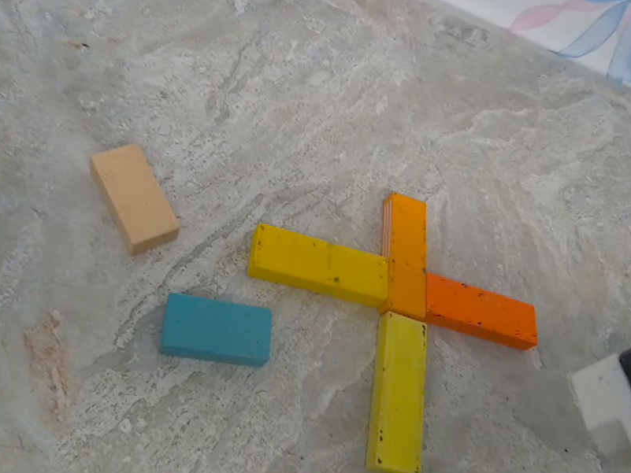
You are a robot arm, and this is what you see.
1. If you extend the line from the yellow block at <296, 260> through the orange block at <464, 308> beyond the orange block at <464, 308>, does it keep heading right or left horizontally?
Right
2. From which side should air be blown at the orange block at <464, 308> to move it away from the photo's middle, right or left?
Left
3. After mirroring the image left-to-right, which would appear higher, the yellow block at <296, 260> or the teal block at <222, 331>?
The yellow block
